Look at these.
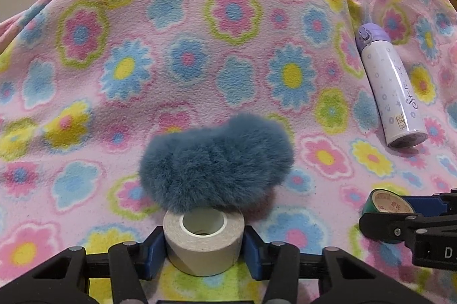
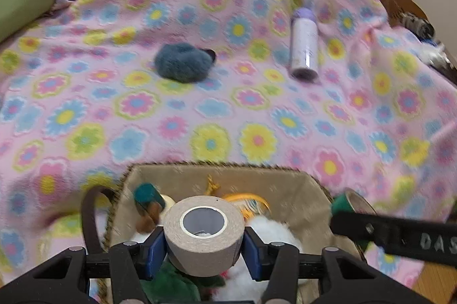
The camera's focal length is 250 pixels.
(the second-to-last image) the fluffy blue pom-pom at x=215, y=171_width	2 inches
